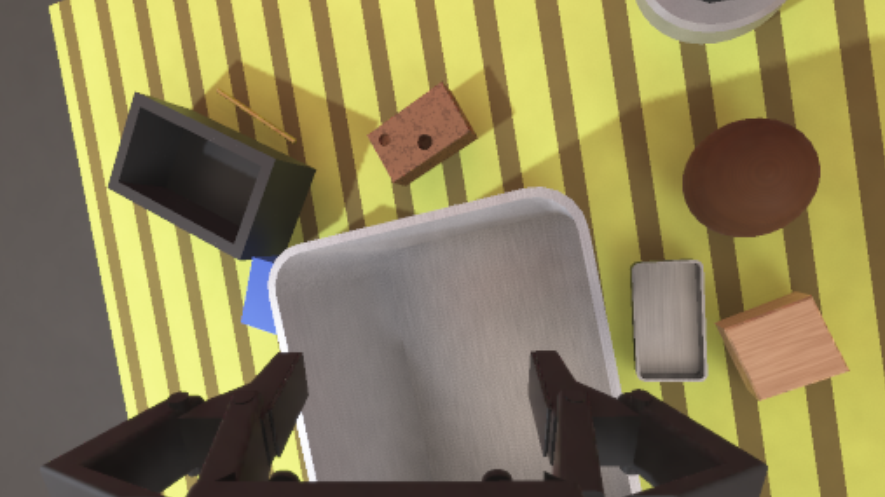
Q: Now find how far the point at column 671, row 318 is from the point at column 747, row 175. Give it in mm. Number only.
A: 101
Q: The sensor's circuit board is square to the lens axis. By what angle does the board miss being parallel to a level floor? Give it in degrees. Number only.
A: 17
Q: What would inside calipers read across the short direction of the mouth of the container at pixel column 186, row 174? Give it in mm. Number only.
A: 56
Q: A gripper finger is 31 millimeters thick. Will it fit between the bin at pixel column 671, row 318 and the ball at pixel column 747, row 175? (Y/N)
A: N
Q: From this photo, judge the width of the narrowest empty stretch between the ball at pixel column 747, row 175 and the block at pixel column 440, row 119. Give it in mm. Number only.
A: 125
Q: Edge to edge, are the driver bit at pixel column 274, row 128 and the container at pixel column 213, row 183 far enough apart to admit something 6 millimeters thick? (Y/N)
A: Y
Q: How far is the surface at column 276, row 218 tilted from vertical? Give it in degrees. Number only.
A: 0
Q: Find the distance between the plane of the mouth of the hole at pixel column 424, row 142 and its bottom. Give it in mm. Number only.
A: 10
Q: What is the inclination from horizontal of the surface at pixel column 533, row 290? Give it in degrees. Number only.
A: 0
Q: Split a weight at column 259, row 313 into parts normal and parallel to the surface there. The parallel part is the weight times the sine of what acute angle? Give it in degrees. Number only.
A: 0
